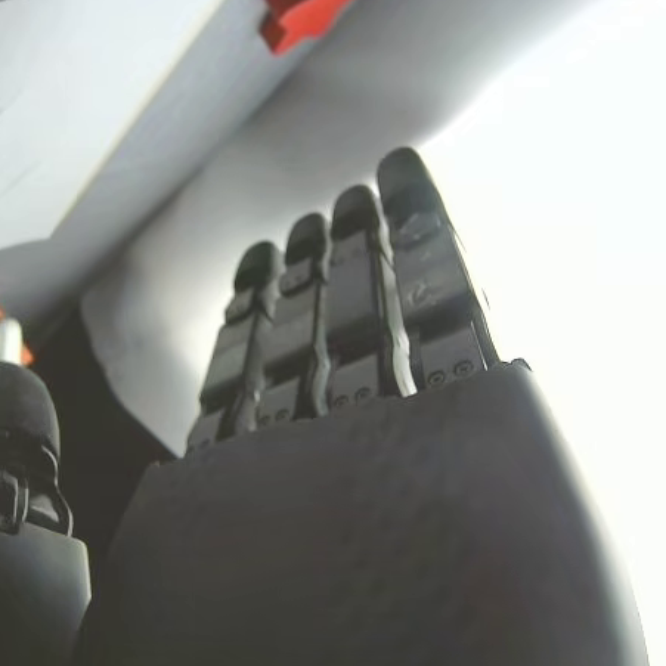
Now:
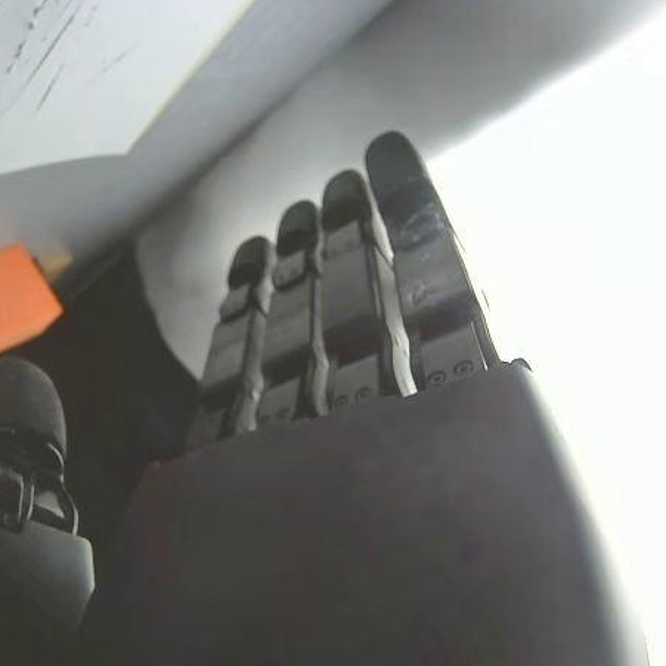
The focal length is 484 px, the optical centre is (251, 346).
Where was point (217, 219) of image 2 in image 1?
[152, 277]
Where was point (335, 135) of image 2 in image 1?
[245, 200]
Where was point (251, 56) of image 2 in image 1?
[152, 149]
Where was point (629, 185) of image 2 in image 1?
[490, 230]
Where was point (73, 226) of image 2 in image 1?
[12, 298]
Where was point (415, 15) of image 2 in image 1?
[296, 100]
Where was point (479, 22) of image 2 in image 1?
[348, 104]
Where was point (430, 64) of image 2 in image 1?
[314, 139]
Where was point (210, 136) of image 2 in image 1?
[132, 210]
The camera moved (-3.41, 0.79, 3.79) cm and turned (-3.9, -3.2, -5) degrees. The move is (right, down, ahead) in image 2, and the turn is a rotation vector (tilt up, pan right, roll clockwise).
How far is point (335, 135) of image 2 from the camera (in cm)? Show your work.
Match in image 1: (245, 200)
Lens distortion: small
With the camera's turn undone = (245, 200) rotated by (3.9, 3.2, 5) degrees = (287, 164)
Disparity in x = 287 - 335 = -48 px
Pixels from centre = 287 - 251 = 36 px
Depth = (focal length × move right - pixels from centre × move ahead) / disparity = (484 × (-3.41) - 36 × 3.79) / (-48) = (-1650.44 - 136.44) / (-48) = -1786.88 / (-48) = 37.2 cm
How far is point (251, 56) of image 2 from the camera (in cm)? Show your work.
Match in image 1: (152, 149)
Lens distortion: small
With the camera's turn undone = (152, 149) rotated by (3.9, 3.2, 5) degrees = (197, 104)
Disparity in x = 197 - 251 = -54 px
Pixels from centre = 197 - 251 = -54 px
Depth = (focal length × move right - pixels from centre × move ahead) / disparity = (484 × (-3.41) - (-54) × 3.79) / (-54) = (-1650.44 - (-204.66)) / (-54) = -1445.78 / (-54) = 26.8 cm
